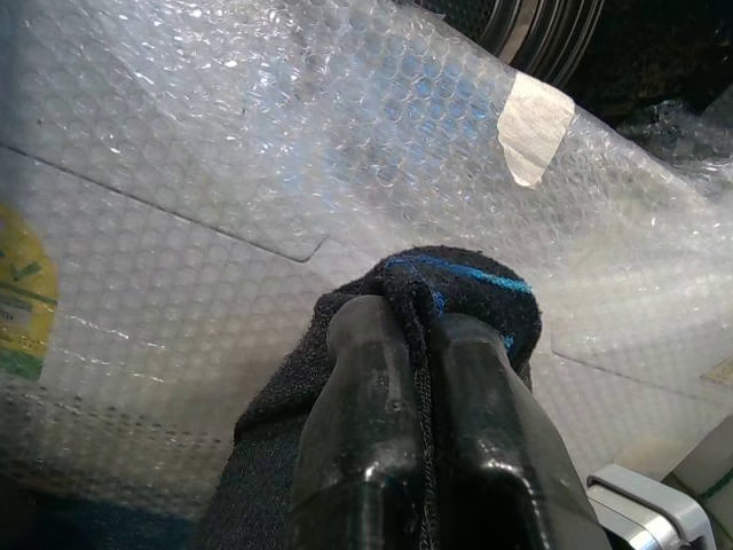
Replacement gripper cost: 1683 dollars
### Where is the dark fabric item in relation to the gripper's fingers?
Between and around the fingers

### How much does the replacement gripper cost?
The replacement gripper costs 1683 dollars.

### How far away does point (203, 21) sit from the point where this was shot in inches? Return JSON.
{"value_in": 6.4}

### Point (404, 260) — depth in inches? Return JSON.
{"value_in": 4.0}

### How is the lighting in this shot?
It is bright, with shiny glare on the plastic and darker areas around the edges.

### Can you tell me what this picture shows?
A gripper with two dark fingers is holding a dark fabric item with blue accents above a surface covered in clear bubble wrap.

